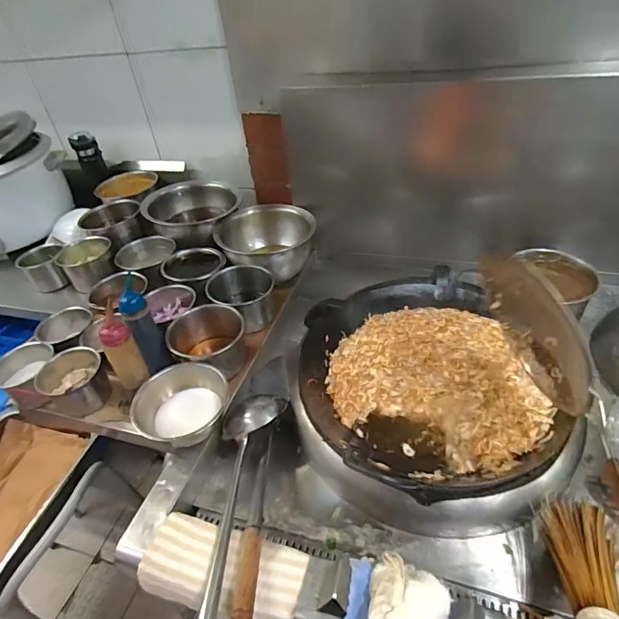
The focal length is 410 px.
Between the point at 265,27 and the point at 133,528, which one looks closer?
the point at 133,528

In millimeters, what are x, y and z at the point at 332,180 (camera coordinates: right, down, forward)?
(65, -371, 1183)

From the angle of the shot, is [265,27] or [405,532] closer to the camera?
[405,532]

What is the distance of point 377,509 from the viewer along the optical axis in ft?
2.304

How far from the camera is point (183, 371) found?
2.615 ft

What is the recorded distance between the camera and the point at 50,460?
1.192m

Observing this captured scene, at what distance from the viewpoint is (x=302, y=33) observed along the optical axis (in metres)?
1.059

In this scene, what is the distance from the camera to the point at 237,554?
1.941ft

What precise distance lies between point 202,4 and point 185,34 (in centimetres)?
9.9

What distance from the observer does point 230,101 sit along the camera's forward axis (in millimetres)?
1199

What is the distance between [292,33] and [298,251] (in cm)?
56.2

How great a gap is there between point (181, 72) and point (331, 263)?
69.1 centimetres

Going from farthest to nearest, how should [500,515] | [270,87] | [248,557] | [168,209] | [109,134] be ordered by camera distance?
[109,134], [168,209], [270,87], [500,515], [248,557]

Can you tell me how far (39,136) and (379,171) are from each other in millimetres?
1080

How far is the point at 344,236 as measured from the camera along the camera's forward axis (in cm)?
129.5

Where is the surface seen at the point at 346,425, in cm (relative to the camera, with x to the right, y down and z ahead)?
(6.3, 19.7, 69.6)

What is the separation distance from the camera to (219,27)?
1103 mm

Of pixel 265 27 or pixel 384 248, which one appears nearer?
pixel 265 27

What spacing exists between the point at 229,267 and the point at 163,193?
0.432 meters

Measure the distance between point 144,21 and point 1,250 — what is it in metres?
0.815

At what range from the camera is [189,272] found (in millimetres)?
1068

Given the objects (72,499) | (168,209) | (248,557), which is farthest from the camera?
(168,209)

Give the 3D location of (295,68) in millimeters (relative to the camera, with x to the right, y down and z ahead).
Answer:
(-37, -650, 1111)
